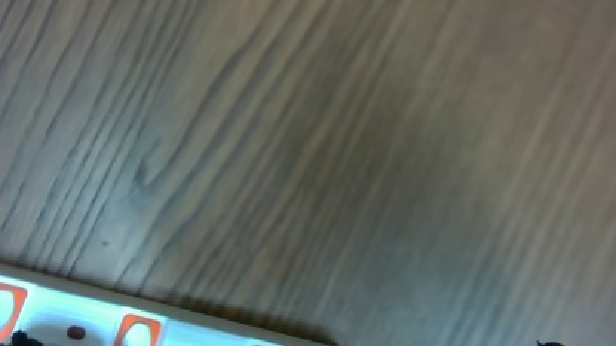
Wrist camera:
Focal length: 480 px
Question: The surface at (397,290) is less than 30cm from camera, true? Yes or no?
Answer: yes

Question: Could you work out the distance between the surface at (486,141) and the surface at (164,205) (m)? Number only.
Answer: 0.162

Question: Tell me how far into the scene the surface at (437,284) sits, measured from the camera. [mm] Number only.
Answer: 238

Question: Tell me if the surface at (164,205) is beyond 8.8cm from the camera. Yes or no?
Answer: yes

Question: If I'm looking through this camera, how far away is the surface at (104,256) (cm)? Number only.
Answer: 21.4

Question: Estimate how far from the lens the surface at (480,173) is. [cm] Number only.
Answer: 24.4

